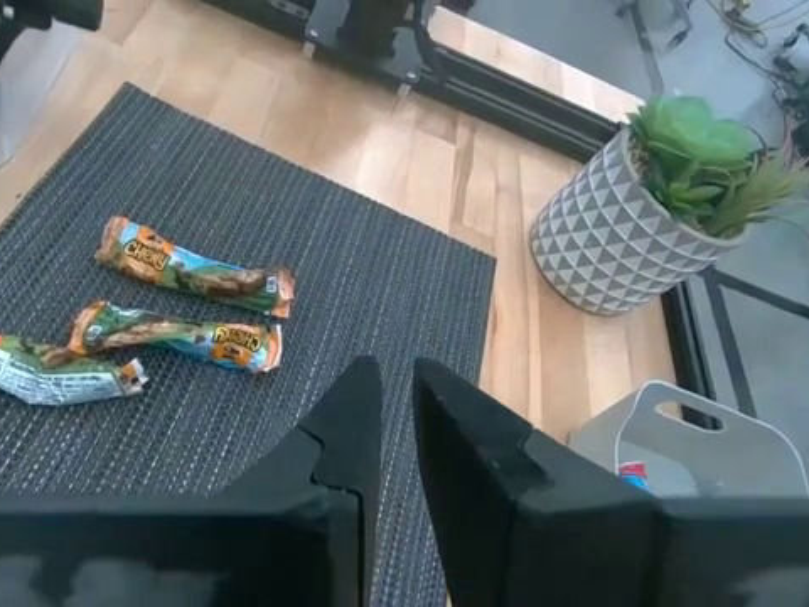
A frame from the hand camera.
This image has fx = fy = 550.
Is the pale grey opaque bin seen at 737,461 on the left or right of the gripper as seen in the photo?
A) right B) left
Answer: A) right
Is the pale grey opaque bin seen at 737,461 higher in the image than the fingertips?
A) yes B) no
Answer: B) no
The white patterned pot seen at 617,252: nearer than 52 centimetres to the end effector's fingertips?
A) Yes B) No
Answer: A) Yes
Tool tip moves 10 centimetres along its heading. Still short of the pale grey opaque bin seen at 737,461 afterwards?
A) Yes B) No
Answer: A) Yes
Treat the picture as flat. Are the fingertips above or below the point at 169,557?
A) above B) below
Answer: A) above
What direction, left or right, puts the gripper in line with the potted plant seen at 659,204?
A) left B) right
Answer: B) right
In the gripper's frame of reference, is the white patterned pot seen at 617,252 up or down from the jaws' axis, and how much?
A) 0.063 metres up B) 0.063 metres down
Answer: B) 0.063 metres down
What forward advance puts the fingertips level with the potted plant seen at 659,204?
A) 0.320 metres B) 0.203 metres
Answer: A) 0.320 metres
